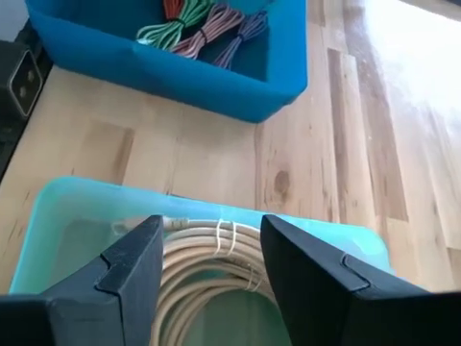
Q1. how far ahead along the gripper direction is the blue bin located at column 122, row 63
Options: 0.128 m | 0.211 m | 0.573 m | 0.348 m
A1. 0.211 m

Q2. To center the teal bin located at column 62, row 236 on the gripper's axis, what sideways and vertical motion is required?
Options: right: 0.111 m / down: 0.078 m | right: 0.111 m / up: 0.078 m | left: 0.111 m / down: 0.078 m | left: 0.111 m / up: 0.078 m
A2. left: 0.111 m / down: 0.078 m

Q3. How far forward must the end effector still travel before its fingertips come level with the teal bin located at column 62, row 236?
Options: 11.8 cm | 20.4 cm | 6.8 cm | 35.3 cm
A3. 11.8 cm

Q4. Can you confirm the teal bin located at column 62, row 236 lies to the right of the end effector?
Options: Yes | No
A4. No

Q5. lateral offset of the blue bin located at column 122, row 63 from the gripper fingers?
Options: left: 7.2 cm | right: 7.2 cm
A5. left: 7.2 cm

